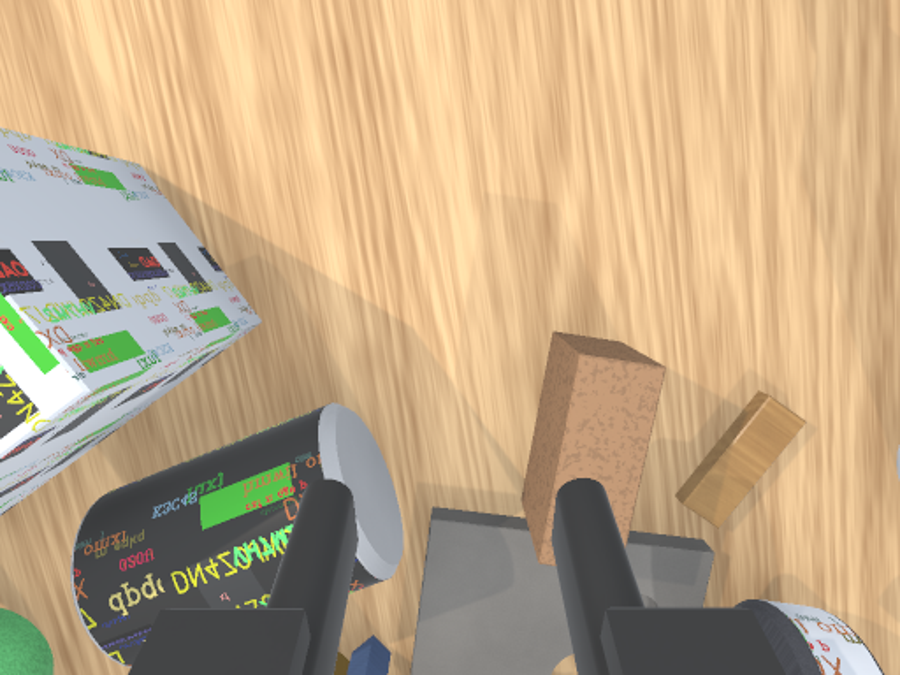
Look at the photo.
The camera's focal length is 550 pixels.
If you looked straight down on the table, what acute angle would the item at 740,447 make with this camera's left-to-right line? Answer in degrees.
56°
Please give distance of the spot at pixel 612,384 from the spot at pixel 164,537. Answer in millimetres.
171 mm
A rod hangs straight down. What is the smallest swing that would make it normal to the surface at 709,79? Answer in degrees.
0°
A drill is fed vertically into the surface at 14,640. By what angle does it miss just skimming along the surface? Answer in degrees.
16°
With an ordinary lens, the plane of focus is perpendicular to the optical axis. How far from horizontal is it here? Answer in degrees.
9°
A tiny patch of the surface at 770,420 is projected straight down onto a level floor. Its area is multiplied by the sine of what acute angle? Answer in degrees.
90°
